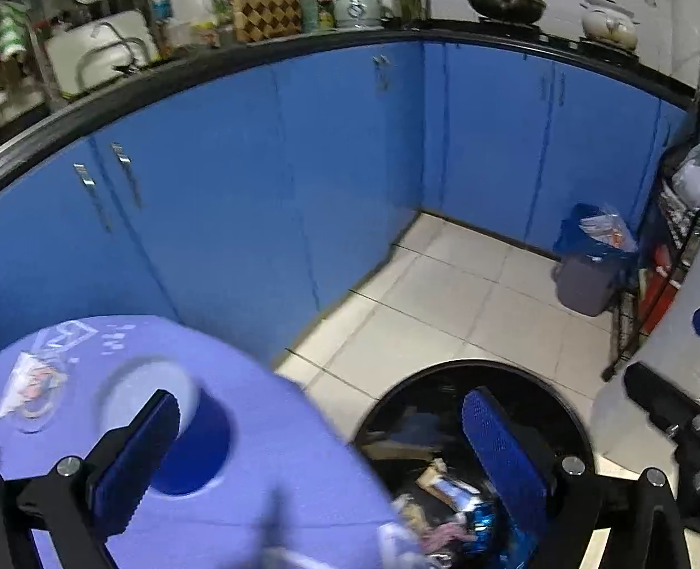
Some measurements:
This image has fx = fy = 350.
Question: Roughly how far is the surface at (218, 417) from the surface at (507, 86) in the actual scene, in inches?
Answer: About 46.9 in, straight-line.

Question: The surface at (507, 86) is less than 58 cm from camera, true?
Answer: No

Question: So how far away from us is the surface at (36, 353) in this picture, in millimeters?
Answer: Maybe 244 mm.

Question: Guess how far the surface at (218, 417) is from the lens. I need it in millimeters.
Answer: 184 mm, roughly.

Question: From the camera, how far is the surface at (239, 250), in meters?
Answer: Looks like 0.666 m.

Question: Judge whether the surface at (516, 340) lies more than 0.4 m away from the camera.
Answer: Yes

